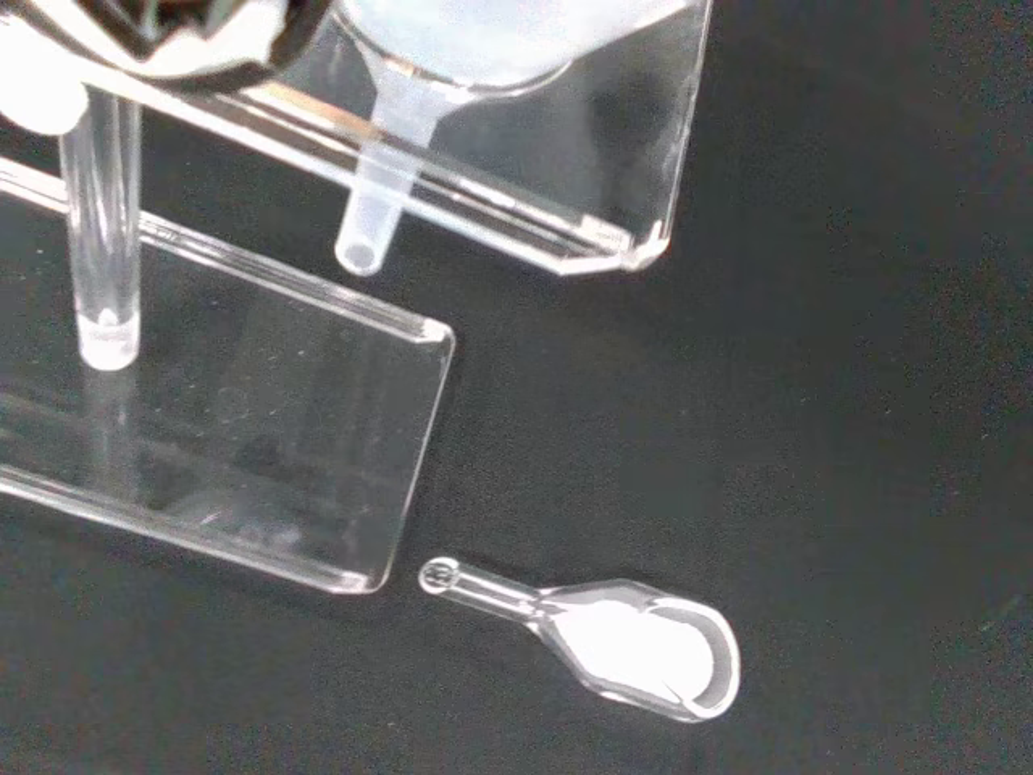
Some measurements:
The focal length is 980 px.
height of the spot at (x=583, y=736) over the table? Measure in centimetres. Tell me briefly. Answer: Measured up from the table, the spot at (x=583, y=736) is at 0.0 cm.
